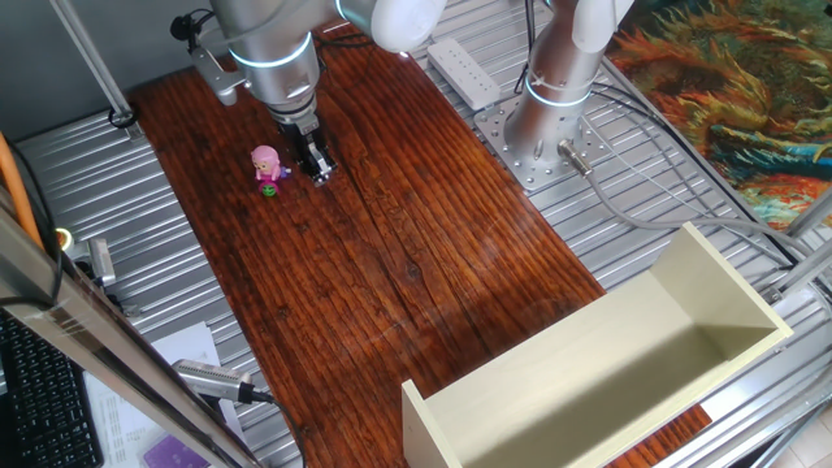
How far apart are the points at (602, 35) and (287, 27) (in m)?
0.551
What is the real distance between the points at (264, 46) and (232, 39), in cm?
3.8
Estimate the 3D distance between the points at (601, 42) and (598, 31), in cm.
3.8
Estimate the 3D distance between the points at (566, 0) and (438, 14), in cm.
34.8
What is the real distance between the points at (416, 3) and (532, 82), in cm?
52.7
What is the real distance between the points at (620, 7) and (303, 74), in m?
0.524
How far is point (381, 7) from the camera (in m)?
0.624
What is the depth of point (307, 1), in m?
0.656
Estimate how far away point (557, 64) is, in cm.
103.4
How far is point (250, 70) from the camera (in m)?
0.719
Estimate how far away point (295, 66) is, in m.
0.727
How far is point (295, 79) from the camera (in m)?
0.740
